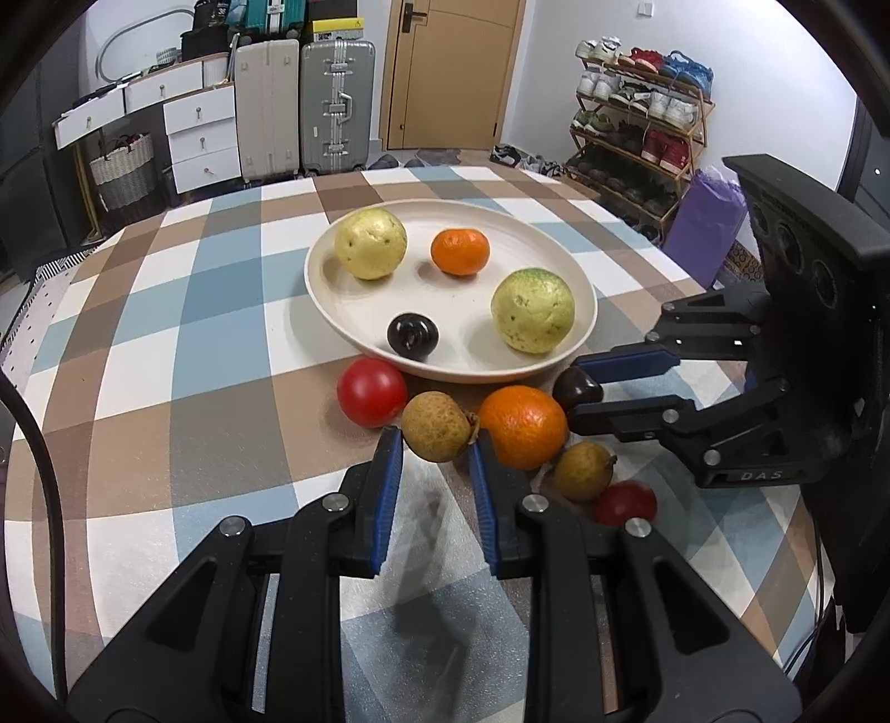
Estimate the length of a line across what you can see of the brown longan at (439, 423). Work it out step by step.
Real size ≈ 2.5 cm
Edges: (416, 454), (456, 401)
Size in the image = √((456 - 416)² + (454 - 401)²) = 66 px
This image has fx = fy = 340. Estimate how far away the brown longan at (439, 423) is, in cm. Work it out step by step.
Distance = focal length · real size / size in the image = 340 · 2.5 / 66 = 12.9 cm
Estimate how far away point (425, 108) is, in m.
2.05
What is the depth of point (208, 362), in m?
0.20
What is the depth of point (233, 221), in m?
0.34
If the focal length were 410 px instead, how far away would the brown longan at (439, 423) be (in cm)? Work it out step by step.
Distance = focal length · real size / size in the image = 410 · 2.5 / 66 = 15.5 cm
